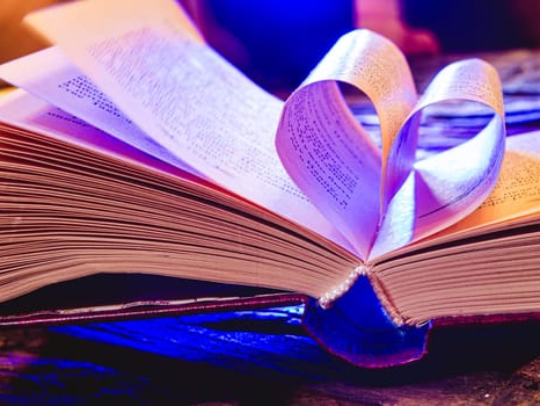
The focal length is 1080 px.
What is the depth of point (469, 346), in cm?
33.6
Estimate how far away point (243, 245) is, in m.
0.327
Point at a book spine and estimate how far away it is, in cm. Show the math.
Pixel: (364, 327)
Endpoints: (306, 305), (425, 352)
Span in the image = √((425 − 306)² + (352 − 305)²) = 128 px
Real span ≈ 4.0 cm
Depth = focal length × real span ÷ span in the image = 1080 × 4.0 ÷ 128 = 33.8 cm
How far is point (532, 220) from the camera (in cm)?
31.8
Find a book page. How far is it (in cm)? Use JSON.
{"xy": [110, 145], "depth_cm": 32.8}
